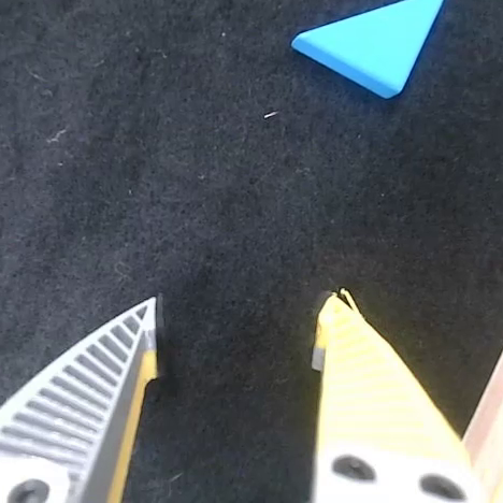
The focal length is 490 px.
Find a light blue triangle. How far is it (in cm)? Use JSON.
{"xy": [372, 41], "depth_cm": 13.8}
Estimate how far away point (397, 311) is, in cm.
14.5
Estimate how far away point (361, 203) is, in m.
0.143
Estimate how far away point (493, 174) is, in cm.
14.8
